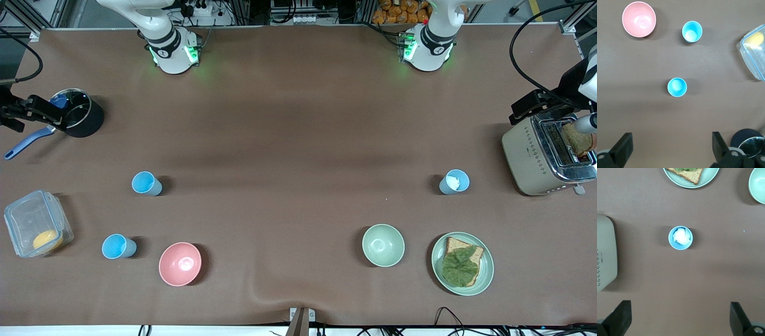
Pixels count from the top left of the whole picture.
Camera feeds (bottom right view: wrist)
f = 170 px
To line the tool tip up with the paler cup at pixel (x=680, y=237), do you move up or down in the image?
up
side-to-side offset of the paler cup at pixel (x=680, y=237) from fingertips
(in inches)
left by 1.1 inches
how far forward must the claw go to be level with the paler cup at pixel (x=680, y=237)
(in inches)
about 16.7 inches
